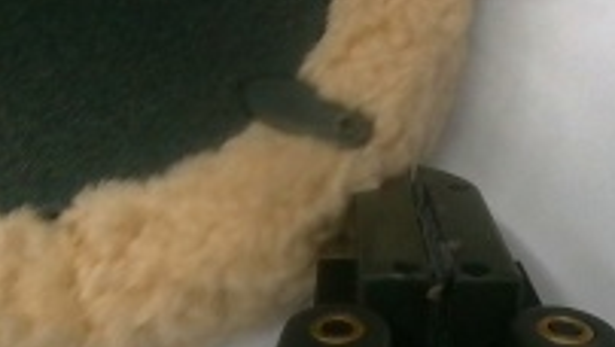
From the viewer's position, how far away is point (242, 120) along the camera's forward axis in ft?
0.351

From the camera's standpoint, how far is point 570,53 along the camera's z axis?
0.446ft

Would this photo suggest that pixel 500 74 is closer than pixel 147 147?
No

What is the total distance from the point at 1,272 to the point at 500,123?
9.0cm

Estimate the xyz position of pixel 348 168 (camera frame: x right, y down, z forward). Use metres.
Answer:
(0.006, -0.001, 0.098)

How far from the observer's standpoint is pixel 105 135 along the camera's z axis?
0.110m

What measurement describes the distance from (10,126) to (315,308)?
0.069 m

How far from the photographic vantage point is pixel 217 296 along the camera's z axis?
94 mm

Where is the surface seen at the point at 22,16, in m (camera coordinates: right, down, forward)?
(-0.053, -0.029, 0.127)

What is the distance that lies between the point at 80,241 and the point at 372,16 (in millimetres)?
58

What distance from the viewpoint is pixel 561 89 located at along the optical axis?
0.133 meters

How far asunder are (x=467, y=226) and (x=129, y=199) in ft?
0.167

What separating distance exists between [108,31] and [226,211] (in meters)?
0.046

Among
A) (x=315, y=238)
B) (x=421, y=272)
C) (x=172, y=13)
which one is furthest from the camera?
(x=172, y=13)

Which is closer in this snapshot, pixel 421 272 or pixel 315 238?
pixel 421 272

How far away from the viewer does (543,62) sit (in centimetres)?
13.6

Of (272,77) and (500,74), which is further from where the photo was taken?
(500,74)

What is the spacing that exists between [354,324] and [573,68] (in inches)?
3.51

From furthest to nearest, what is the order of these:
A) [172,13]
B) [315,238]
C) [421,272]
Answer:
[172,13] > [315,238] > [421,272]

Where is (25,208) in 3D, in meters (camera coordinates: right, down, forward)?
(-0.043, 0.005, 0.104)

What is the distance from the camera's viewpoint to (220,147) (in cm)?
10.5

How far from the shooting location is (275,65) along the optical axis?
11.2cm

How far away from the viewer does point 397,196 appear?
94 mm
